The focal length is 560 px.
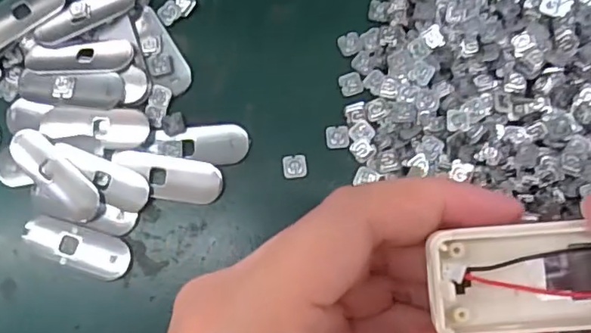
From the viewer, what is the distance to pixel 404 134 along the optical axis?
25.0cm

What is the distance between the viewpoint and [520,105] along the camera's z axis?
0.252 metres

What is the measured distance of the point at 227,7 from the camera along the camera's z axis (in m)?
0.271

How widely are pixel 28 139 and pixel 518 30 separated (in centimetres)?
22.9

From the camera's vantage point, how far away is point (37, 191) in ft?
0.835

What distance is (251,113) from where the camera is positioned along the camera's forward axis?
0.260 meters

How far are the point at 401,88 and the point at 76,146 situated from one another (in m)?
0.150

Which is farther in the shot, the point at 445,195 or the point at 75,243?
the point at 75,243

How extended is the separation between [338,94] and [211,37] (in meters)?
0.067

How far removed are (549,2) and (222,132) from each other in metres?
0.160

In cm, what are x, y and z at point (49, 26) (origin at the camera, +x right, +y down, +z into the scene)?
(-11.7, -6.7, 26.4)

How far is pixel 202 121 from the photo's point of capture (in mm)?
260

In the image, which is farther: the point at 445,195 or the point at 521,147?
the point at 521,147

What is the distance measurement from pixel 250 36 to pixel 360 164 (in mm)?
82

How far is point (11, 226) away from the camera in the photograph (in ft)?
0.831

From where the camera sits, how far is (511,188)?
0.236 metres

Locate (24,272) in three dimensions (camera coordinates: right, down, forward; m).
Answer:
(-0.121, 0.047, 0.249)

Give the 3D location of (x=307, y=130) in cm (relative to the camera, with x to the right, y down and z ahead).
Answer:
(0.6, -1.7, 25.6)

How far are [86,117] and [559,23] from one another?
21.9 centimetres

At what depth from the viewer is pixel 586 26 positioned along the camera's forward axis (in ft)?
0.821

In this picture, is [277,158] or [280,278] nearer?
[280,278]
